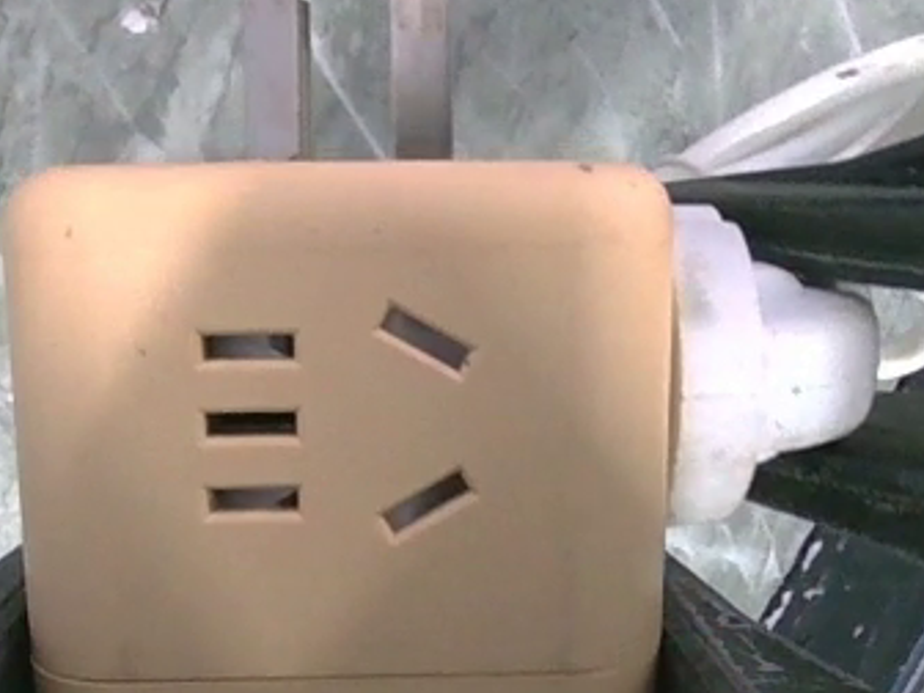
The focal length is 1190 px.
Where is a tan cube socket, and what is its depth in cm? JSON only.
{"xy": [345, 350], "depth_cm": 9.8}
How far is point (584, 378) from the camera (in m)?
0.100
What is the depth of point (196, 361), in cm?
9.8
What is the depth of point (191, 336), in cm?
9.8
